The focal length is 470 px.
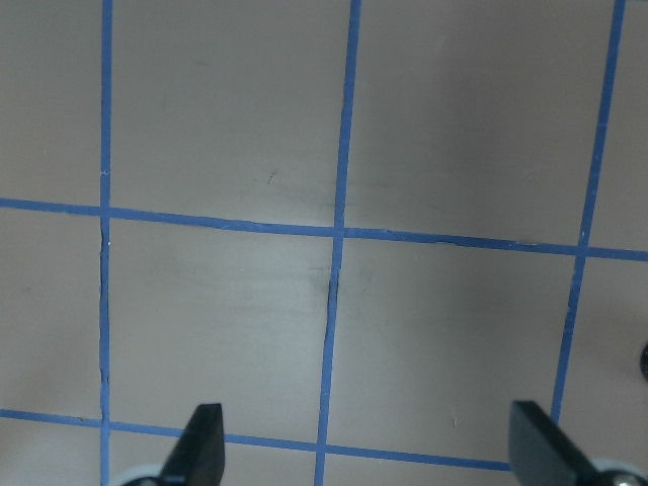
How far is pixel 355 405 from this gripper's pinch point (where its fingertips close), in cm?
35.8

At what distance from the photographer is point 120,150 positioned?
471mm

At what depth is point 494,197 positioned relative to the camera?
458mm

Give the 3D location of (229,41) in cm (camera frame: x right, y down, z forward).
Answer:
(-9.5, -19.3, 44.9)

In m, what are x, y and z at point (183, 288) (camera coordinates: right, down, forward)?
(-0.151, 0.048, 0.490)

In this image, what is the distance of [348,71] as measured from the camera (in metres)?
0.447

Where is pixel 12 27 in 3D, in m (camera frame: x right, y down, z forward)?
(-0.312, -0.211, 0.458)

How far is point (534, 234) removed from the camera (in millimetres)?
461

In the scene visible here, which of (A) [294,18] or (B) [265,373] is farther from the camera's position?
(B) [265,373]

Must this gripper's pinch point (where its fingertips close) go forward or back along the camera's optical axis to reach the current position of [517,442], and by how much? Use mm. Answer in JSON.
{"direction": "back", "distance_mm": 21}

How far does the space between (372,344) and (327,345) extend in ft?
0.153

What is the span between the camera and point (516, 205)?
1.501ft

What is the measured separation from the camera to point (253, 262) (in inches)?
18.94

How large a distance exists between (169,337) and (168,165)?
7.14 inches

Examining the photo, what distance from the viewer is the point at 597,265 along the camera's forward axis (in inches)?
18.19

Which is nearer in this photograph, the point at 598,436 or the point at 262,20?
the point at 262,20

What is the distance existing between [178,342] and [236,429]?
0.115m

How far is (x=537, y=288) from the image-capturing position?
1.538 feet

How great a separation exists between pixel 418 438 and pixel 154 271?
0.331 meters

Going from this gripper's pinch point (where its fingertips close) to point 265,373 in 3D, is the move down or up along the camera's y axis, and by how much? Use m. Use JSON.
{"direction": "down", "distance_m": 0.081}

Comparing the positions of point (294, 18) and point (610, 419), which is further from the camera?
point (610, 419)

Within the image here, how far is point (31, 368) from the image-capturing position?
51.4cm

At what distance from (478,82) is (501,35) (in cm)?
4.6

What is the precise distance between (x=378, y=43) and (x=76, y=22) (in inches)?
11.57

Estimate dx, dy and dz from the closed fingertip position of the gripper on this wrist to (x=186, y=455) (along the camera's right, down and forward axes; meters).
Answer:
(-0.047, -0.006, -0.045)
